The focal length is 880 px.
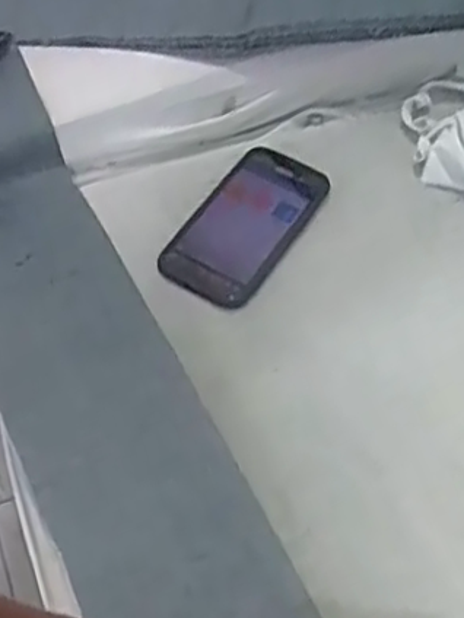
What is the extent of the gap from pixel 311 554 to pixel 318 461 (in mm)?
61

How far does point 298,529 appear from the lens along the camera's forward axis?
56.6cm

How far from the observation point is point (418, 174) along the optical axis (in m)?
0.737

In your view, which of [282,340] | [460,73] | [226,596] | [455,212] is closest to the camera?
[226,596]

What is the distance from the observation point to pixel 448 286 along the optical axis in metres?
0.671

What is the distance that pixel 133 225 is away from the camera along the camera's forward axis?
27.38 inches

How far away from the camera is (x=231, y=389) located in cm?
61.6

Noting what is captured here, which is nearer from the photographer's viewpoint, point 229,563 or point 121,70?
point 229,563

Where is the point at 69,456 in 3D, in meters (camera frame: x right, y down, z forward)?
(-0.108, 0.099, 0.595)

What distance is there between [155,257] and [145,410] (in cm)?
12.8

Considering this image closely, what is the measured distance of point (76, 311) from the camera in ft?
2.128

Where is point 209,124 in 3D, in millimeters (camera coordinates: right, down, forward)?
(-19, -159, 757)

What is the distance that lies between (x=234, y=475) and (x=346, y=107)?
0.390m

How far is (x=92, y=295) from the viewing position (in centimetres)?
65.5

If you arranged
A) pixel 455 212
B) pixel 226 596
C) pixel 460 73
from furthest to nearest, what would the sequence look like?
1. pixel 460 73
2. pixel 455 212
3. pixel 226 596

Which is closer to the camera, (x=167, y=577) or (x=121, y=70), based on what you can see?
(x=167, y=577)

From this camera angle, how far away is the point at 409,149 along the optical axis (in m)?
0.759

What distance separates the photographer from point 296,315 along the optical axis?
0.645 meters

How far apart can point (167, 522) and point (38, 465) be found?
0.094 m

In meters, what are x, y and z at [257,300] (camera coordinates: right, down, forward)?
(0.019, -0.006, 0.653)

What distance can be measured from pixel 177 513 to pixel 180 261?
0.193 metres

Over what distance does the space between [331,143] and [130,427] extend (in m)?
0.321

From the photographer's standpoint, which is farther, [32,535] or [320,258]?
[320,258]
